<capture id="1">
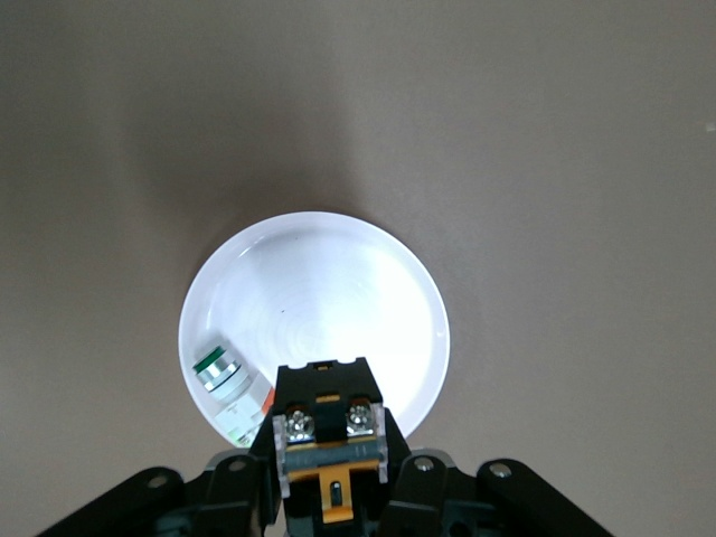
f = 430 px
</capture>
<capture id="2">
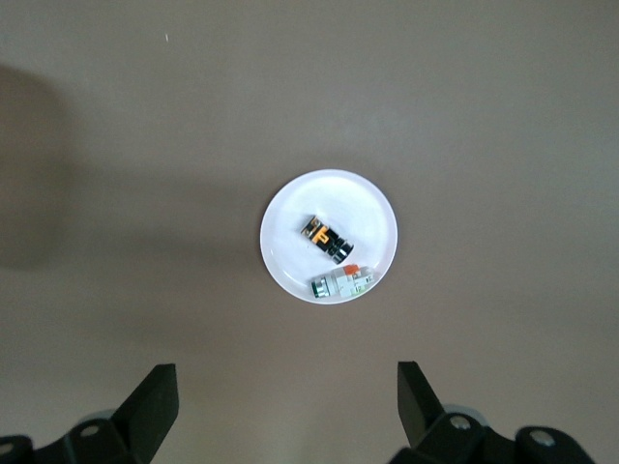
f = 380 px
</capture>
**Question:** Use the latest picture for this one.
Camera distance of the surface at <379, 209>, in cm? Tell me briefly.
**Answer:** It's roughly 50.5 centimetres from the lens.

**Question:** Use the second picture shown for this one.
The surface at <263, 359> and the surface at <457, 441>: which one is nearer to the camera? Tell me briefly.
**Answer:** The closer one is the surface at <457, 441>.

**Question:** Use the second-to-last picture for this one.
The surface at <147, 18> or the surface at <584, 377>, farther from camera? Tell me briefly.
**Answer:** The surface at <584, 377> is more distant.

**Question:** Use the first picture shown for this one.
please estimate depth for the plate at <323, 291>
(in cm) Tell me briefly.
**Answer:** Somewhere near 30.4 centimetres.

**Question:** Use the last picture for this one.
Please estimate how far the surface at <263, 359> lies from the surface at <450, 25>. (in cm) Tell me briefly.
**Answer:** Approximately 51.8 centimetres.

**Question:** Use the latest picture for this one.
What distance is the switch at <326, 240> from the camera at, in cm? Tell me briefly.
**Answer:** Its depth is about 47.7 centimetres.

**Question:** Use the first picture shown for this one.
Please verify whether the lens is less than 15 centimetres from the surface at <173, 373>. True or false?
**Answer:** false

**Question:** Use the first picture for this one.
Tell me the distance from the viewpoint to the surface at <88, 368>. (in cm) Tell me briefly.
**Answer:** Looks like 31.3 centimetres.

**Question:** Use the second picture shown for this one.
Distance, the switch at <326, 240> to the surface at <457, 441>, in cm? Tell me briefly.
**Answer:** I'd say 38.4 centimetres.

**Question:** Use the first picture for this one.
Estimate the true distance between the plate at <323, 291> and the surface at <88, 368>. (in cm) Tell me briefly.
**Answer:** 18.2 centimetres or so.

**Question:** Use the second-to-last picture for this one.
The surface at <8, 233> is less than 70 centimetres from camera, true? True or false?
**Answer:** true

